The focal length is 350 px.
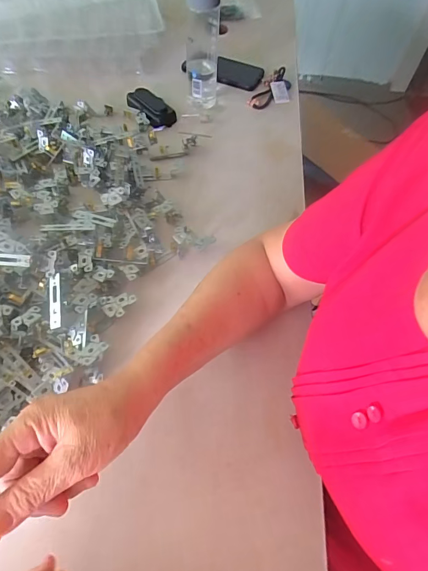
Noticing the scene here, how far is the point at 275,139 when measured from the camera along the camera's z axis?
65.6 centimetres

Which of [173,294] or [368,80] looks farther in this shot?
[368,80]

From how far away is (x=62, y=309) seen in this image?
0.414m

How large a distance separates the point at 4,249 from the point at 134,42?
0.542 metres

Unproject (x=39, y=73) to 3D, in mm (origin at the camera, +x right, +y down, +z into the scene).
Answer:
(-366, -445, 741)

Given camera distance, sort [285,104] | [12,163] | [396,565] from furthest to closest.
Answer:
[285,104]
[12,163]
[396,565]

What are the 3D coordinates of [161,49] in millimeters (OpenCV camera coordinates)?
(-110, -496, 740)

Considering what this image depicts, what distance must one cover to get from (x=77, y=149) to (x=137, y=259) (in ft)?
0.744

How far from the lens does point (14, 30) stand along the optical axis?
2.124 feet

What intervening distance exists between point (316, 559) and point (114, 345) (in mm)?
305

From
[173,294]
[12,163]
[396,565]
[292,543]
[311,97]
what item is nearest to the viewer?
[396,565]

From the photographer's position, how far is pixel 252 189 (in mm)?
602

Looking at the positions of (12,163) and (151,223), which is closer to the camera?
(151,223)

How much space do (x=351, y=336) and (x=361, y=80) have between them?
2374 millimetres

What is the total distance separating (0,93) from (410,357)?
0.870m

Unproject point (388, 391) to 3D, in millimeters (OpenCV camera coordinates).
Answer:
(129, 78, 260)

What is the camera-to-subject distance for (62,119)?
61.4 cm

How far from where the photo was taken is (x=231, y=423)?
0.394 m

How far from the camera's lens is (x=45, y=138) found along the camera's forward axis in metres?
0.556

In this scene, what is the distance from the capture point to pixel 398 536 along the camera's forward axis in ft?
0.762

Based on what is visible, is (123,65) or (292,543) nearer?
(292,543)

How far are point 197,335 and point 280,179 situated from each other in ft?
1.260

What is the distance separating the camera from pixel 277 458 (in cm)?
37.8
